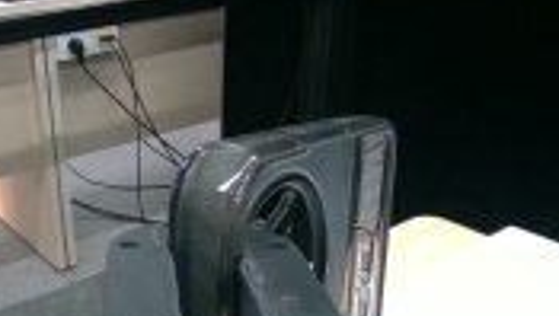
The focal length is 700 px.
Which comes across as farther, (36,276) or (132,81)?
(36,276)

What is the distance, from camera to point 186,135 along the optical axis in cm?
209.8

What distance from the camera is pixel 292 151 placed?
12.7 cm

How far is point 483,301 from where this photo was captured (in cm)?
62.7

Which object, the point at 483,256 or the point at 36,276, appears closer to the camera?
the point at 483,256

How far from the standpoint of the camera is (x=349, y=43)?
1.58 meters

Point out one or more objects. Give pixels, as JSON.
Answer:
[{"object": "dark phone case", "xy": [295, 237]}]

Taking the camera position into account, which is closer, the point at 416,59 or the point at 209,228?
the point at 209,228

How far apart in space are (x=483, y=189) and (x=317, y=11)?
50.1cm

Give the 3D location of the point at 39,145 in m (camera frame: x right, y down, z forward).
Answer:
(-0.618, -0.038, 1.733)

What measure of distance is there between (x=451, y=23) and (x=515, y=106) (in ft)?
0.64

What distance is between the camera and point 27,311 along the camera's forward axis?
1698 mm

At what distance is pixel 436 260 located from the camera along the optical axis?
727mm

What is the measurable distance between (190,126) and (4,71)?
1.907 ft

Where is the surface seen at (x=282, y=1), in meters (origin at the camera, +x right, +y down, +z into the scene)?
(-0.002, -0.330, 1.553)

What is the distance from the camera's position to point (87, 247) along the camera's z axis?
6.534ft

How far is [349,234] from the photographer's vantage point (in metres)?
0.17

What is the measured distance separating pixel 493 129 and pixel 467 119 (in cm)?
5.5
